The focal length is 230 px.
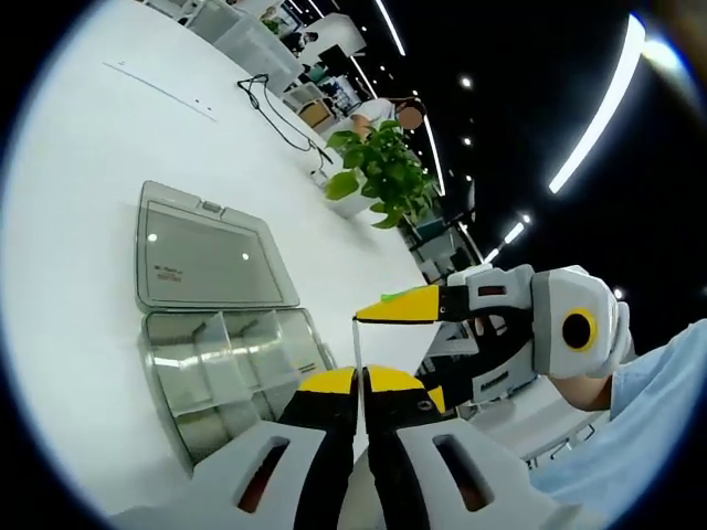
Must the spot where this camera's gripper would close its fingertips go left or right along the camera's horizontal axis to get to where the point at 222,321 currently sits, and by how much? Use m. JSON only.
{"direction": "left", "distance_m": 0.090}

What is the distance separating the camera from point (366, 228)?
903mm

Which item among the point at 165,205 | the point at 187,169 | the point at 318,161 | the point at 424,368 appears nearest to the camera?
the point at 165,205

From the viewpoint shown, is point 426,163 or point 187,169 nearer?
point 187,169

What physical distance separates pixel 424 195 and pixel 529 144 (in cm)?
340.0

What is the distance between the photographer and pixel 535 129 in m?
2.178

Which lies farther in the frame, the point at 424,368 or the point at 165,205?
the point at 424,368

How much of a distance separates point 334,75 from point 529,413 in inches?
202.00

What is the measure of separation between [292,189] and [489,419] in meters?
2.668

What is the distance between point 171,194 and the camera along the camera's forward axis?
0.150 meters

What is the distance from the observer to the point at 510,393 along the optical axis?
2009mm

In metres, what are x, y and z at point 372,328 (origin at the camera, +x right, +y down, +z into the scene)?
(0.028, 0.132, 0.459)

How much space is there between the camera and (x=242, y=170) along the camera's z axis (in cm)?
32.6

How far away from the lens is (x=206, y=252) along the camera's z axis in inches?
6.74

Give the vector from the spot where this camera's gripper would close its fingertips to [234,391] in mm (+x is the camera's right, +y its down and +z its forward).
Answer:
(-84, 25, 3)

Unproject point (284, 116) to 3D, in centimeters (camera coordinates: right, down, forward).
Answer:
(-28.5, -56.1, 72.9)

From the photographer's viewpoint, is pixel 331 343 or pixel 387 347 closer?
pixel 331 343

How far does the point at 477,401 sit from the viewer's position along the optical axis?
0.396ft

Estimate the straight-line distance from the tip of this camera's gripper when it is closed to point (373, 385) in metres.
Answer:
0.031

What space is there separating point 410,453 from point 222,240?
0.733ft

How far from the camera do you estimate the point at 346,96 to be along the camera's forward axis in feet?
14.020

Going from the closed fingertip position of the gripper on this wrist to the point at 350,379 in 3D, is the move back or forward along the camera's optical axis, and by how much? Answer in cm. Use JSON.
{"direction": "back", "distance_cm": 2.2}

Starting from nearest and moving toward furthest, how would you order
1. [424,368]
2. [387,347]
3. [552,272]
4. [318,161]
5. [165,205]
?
[552,272] < [165,205] < [387,347] < [318,161] < [424,368]

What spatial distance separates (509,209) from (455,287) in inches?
191.68

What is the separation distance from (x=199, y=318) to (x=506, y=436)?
2.372 metres

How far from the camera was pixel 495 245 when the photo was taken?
4844mm

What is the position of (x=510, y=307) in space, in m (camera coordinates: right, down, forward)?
(0.103, 0.030, 0.133)
